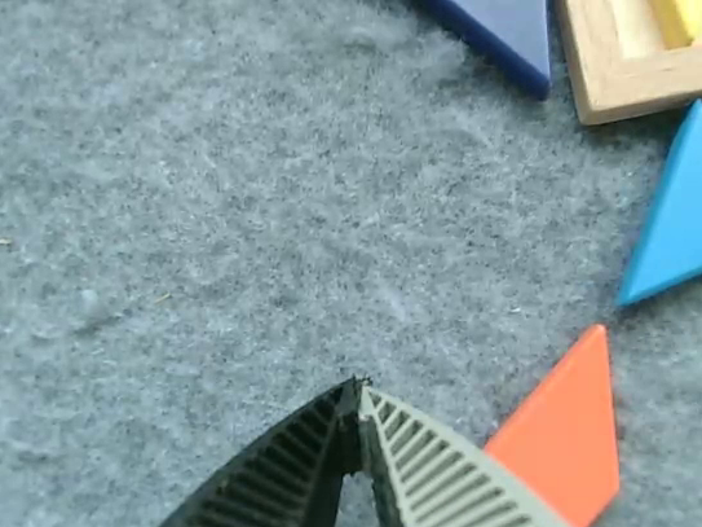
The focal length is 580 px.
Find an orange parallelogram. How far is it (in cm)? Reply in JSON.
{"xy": [568, 435], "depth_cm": 12.0}
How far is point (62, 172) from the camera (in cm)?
14.0
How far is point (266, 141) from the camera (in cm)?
13.8
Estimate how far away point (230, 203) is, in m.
0.137
